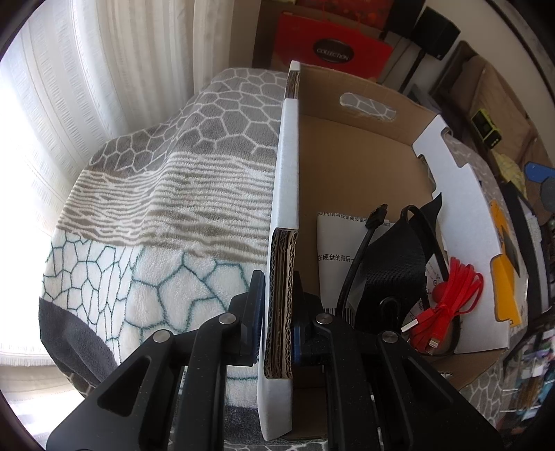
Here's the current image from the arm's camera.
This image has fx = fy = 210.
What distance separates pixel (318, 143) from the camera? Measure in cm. approx. 19.2 cm
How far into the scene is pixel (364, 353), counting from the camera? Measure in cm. approx. 6.3 cm
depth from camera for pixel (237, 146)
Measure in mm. approx. 185 mm
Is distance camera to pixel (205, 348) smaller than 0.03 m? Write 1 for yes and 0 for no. 0
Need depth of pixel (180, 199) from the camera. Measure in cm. approx. 15.5 cm
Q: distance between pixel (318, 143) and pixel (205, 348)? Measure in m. approx. 0.188 m
